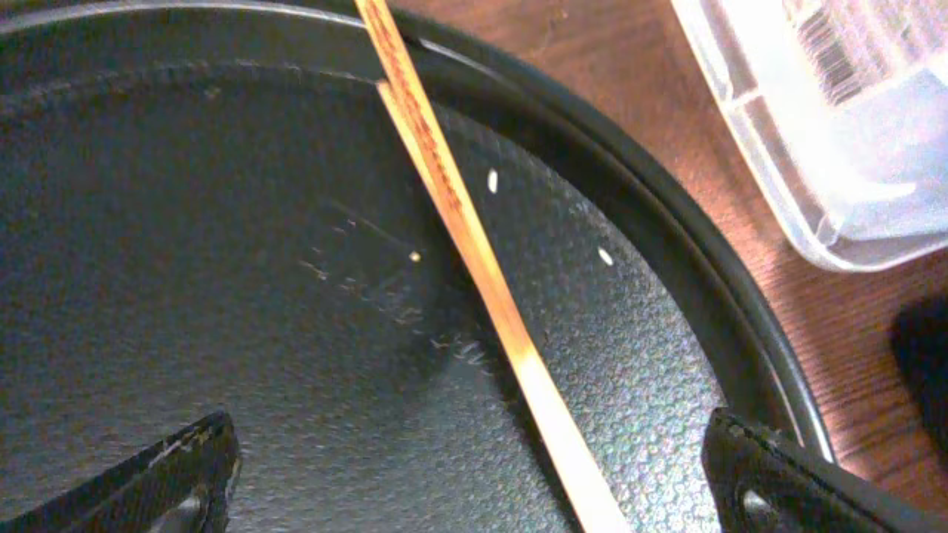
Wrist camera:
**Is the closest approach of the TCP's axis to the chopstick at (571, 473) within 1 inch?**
Nope.

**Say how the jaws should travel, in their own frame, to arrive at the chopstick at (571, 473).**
Right by 1.2 inches, then down by 1.9 inches, then forward by 1.3 inches.

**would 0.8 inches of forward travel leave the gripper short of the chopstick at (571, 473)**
Yep.

